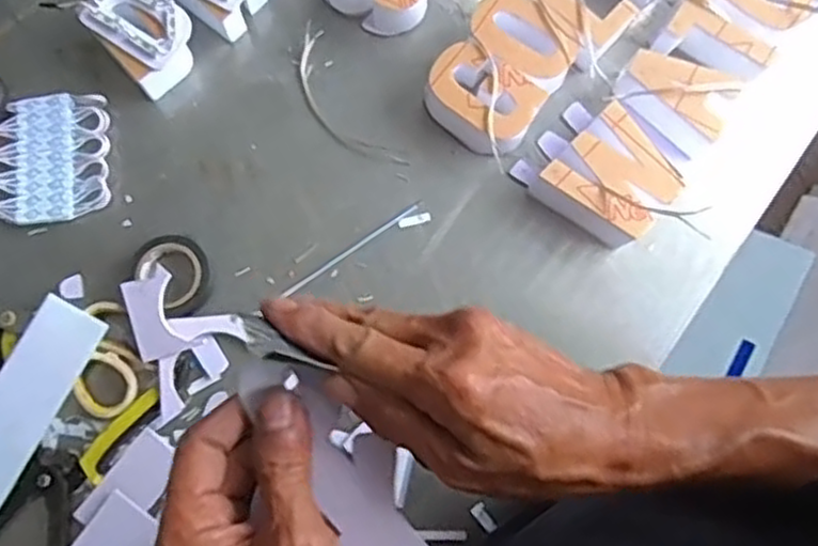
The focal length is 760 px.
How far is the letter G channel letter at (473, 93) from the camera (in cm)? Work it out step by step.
Edge pixels: (431, 66), (527, 132)
True size ≈ 9.1 cm
Size in pixels = √((527 − 431)² + (132 − 66)²) = 116 px
Depth = focal length × true size / size in pixels = 760 × 9.1 / 116 = 59.6 cm
